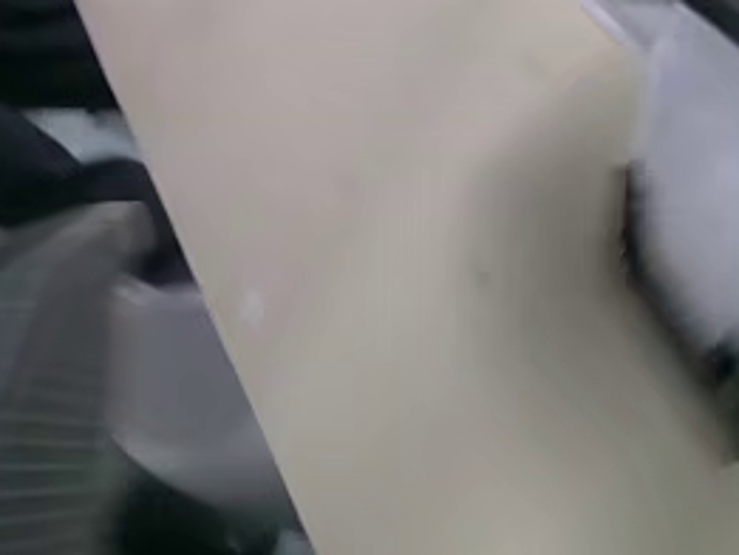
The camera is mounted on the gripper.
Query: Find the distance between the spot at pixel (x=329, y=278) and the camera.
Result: around 7.7 inches
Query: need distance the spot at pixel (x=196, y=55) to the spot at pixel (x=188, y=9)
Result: around 0.6 inches
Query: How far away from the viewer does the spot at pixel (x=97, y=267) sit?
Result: around 3.6 inches
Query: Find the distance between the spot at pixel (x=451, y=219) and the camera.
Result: around 7.2 inches
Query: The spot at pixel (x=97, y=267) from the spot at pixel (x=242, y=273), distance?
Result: around 4.6 inches
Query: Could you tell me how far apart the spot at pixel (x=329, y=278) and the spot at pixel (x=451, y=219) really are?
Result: around 1.0 inches
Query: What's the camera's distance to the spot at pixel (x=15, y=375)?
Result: around 2.9 inches
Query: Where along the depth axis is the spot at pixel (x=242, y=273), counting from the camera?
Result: around 8.2 inches
